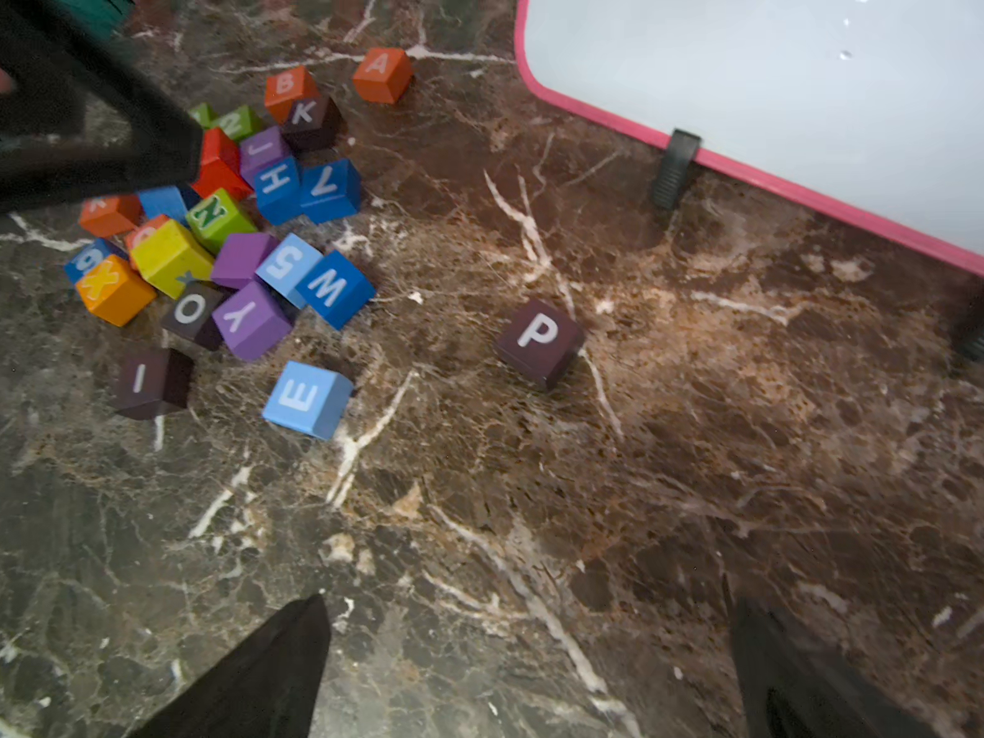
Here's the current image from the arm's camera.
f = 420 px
Is the whiteboard at (931,117) sitting left or right of the blue block at (310,397) in the photo? right
What is the depth of the dark maroon block at (310,128) relative to the whiteboard at (931,117), as seen from the camera: farther or closer? farther
Toward the dark maroon block at (310,128): must the whiteboard at (931,117) shift left or right in the frame? left
Judging by the image, which way, down or up, should the whiteboard at (931,117) go to reach the blue block at (310,397)? down
So the gripper's too far from the dark maroon block at (310,128) — which way should it move in the image, up or down? up
Would the fingertips overshoot the level of the blue block at (310,397) were the gripper moved 0.2 metres forward along its axis? yes
